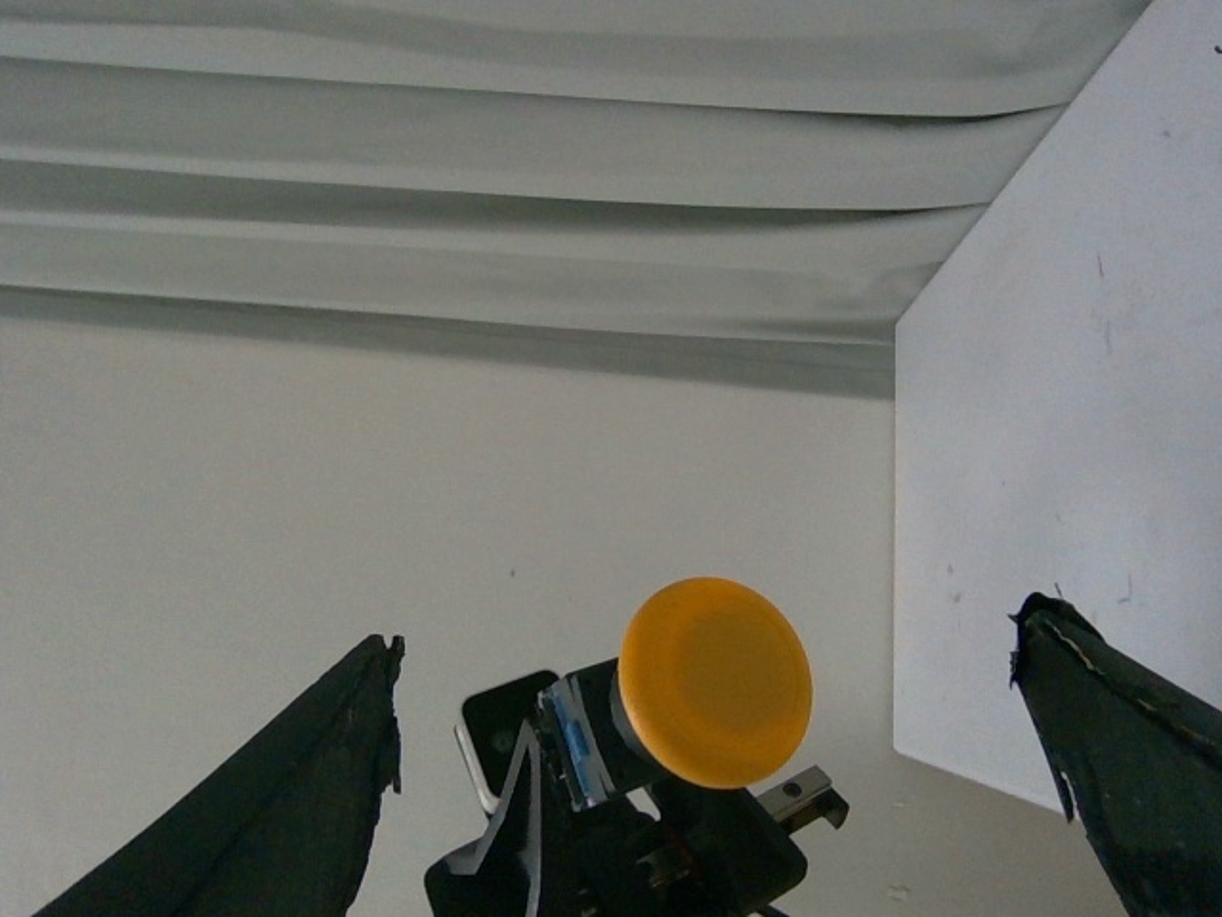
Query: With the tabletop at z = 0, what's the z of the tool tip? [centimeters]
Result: ~29.0 centimeters
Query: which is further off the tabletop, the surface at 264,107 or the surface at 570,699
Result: The surface at 264,107
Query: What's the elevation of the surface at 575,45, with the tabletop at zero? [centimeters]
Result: ~34.6 centimeters
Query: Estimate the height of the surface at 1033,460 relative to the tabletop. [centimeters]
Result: ~0.0 centimeters
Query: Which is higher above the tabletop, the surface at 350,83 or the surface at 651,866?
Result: The surface at 350,83
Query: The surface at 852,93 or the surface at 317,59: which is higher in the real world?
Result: The surface at 317,59
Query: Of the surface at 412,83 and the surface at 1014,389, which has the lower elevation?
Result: The surface at 1014,389
